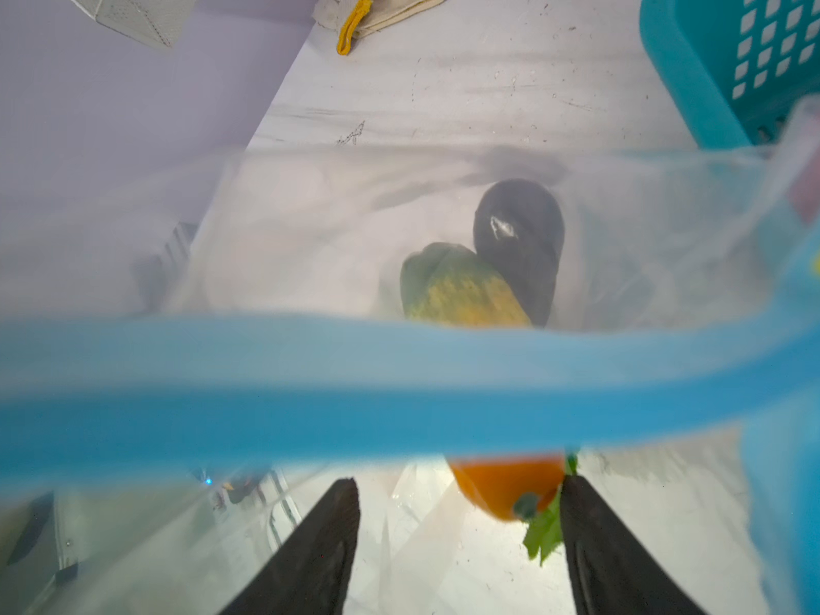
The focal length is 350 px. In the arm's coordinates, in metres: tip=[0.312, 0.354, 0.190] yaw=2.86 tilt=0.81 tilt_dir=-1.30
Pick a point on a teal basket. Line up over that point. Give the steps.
Teal basket: pixel (742, 56)
Spot straight below the gripper: (461, 487)
Error right in the picture ≈ 0.111 m
Error up in the picture ≈ 0.183 m
Picture right, in the arm's axes = (cos(yaw), sin(yaw)) = (cos(2.86), sin(2.86)) = (-0.961, 0.278)
Picture up, in the arm's axes = (-sin(yaw), cos(yaw)) = (-0.278, -0.961)
Move = error right × picture right + error up × picture up = 0.111 × (-0.961, 0.278) + 0.183 × (-0.278, -0.961) = (-0.158, -0.145) m
New position = tip + move = (0.312, 0.354) + (-0.158, -0.145) = (0.154, 0.209) m
Length of the move = √((-0.158)² + (-0.145)²) = 0.214 m
Lined up to begin with (within 0.02 m)? 0.214 ≥ 0.02, so no
